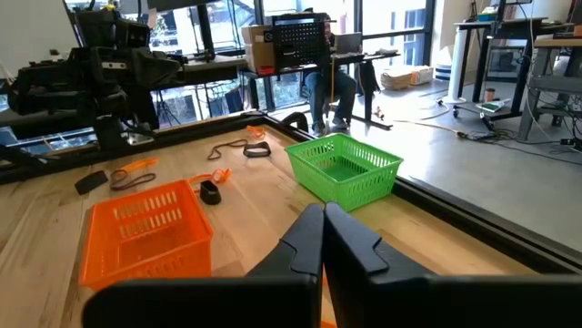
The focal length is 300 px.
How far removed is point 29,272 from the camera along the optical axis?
1.106 ft

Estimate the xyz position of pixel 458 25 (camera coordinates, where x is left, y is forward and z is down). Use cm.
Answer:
(-167.2, 302.9, -142.8)

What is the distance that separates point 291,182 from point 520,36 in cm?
312.0

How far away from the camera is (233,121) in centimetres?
79.6

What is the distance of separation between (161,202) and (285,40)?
2.13 m

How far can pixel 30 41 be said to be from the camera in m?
2.48

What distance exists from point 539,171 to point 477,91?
157.4 centimetres

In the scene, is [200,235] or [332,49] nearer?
[200,235]

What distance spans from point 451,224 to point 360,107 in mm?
3417

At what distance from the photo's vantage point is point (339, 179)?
475 mm

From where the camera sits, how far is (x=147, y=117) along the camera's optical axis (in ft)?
2.87

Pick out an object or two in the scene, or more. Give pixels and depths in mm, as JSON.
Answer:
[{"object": "orange basket", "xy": [145, 228], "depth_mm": 382}, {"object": "seated person", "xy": [327, 77], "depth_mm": 2938}, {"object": "green basket", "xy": [346, 169], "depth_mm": 498}]

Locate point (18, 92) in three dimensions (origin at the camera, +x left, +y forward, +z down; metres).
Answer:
(0.610, 0.642, -0.157)

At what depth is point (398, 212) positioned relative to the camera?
387 mm

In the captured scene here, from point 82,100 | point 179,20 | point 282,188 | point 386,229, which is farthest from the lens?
point 179,20

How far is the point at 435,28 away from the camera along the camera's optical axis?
177.15 inches

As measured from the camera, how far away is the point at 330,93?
3077 mm

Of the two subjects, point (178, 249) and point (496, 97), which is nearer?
point (178, 249)
